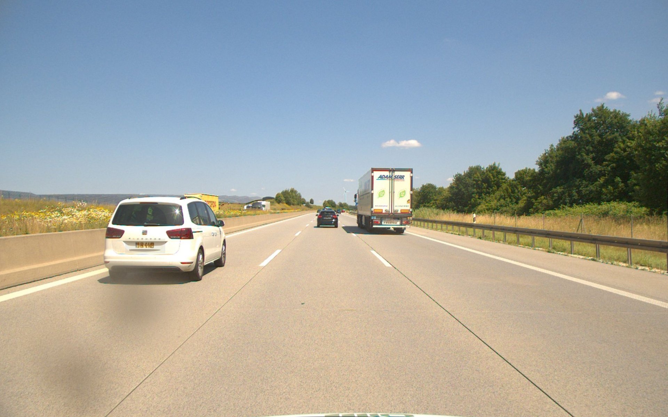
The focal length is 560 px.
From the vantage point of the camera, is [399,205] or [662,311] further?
[399,205]

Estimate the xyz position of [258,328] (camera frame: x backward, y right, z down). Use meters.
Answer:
(-7.05, -1.01, 1.48)

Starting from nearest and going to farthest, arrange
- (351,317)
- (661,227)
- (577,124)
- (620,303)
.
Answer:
(351,317) < (620,303) < (661,227) < (577,124)

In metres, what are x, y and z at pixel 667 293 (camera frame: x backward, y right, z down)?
(-10.61, 6.19, 1.59)

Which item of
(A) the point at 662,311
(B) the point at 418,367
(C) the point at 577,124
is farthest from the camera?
(C) the point at 577,124

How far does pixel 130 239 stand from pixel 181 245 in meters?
1.76

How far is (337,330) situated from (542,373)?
2.61 m

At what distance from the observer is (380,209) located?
34356 mm

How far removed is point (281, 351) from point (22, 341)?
299cm

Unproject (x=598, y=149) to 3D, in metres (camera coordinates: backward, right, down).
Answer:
(-65.04, 29.95, -6.10)

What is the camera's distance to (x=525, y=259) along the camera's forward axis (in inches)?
698

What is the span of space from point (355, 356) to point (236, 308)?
125 inches

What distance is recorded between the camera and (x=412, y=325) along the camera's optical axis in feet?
24.1

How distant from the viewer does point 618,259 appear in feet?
61.2

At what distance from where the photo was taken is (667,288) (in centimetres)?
1124

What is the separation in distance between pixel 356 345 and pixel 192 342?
1836 mm

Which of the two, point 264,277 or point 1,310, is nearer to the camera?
point 1,310

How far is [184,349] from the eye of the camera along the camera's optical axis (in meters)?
6.03

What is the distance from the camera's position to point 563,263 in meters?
16.3

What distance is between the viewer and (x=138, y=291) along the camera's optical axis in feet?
33.4

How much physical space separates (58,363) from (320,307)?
4.09 meters

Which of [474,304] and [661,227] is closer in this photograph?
[474,304]

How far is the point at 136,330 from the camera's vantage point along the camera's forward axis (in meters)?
6.93
